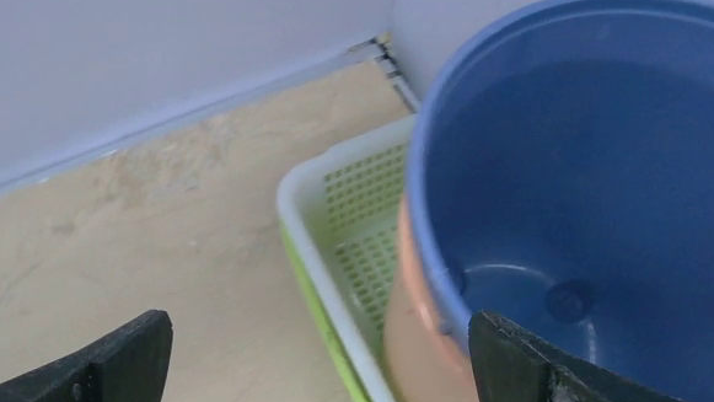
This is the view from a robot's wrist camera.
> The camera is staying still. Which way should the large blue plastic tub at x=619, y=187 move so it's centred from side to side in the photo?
left
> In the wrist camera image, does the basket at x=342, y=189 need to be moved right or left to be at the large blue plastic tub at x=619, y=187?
right
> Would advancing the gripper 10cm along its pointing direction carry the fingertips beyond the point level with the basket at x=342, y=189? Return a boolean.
false
